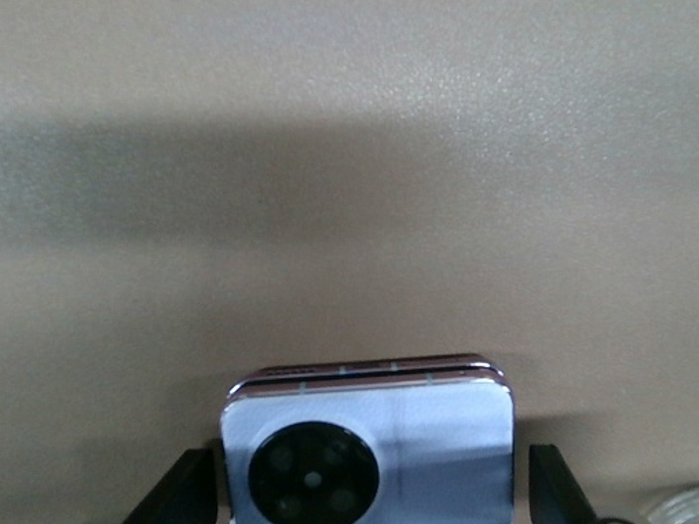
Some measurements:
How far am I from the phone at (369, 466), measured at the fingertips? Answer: 31 mm
